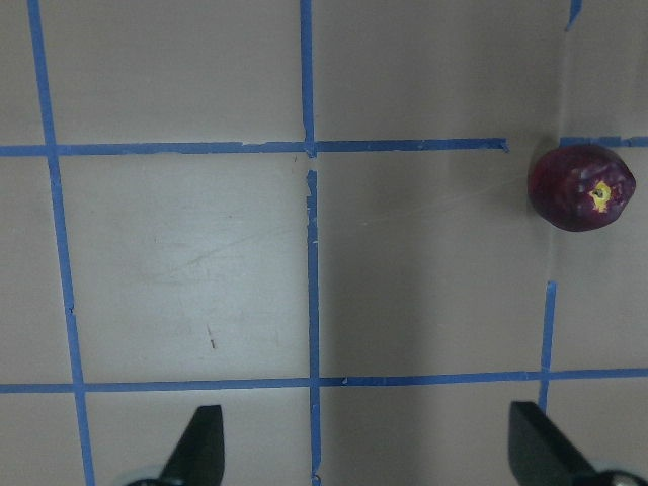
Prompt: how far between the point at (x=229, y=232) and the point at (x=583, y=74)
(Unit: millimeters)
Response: Straight-line distance, the point at (x=229, y=232) to the point at (x=583, y=74): 362 millimetres.

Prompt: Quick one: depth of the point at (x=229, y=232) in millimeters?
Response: From where the picture was taken, the point at (x=229, y=232) is about 451 millimetres away.

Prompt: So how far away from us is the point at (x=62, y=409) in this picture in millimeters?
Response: From where the picture was taken, the point at (x=62, y=409) is about 482 millimetres away.

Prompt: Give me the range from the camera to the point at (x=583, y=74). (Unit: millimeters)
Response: The point at (x=583, y=74) is at a depth of 430 millimetres.

